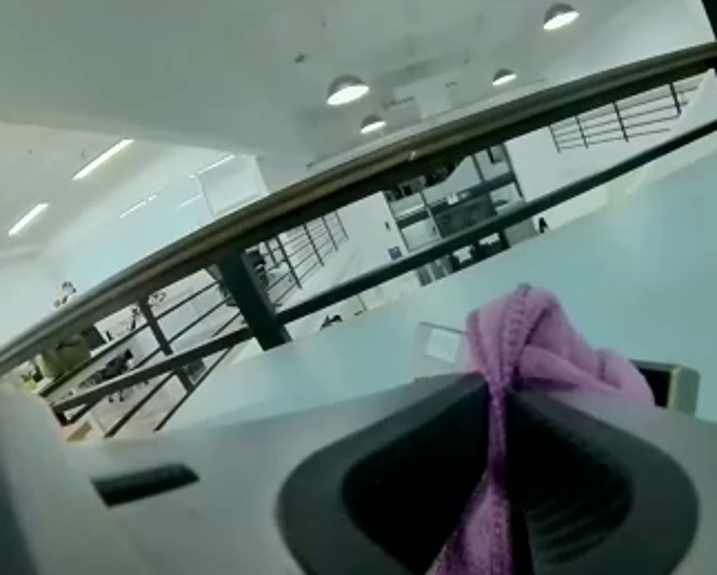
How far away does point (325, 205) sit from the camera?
68.8cm

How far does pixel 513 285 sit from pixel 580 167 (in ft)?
19.96

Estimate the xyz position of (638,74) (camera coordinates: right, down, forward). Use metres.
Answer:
(0.610, -0.479, 0.472)

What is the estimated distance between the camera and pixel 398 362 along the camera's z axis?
413 millimetres

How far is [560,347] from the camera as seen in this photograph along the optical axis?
9.9 cm

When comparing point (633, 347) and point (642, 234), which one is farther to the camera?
point (642, 234)

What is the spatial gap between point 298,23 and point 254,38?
51.8 centimetres

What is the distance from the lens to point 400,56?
4.24 meters

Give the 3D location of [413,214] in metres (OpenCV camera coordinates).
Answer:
(1.139, -1.554, 7.087)

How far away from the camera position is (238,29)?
9.819 feet

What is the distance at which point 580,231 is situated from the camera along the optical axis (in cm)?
46.7

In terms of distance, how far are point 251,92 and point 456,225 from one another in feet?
15.12

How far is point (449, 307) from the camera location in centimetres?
47.9

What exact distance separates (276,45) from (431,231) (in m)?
4.67

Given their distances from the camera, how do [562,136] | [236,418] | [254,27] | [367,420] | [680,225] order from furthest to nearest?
1. [562,136]
2. [254,27]
3. [236,418]
4. [680,225]
5. [367,420]

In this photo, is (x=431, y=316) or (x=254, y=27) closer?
(x=431, y=316)

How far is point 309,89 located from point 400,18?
167.9 cm

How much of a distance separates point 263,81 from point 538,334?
15.748ft

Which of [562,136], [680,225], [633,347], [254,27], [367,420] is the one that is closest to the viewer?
[367,420]

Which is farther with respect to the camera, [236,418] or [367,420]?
[236,418]

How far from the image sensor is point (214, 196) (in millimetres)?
5033

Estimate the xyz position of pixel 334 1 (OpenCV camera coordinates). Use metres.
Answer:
(-0.521, -2.996, 2.951)

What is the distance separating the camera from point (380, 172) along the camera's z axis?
25.28 inches
